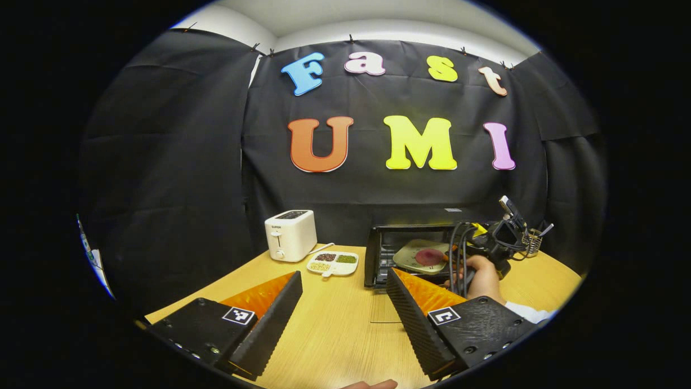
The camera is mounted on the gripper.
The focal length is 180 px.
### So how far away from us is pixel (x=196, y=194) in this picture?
523 millimeters

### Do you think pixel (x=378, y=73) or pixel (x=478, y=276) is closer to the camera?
pixel (x=478, y=276)

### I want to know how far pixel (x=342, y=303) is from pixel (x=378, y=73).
1078 millimeters

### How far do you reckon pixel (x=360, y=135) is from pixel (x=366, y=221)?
434 millimeters

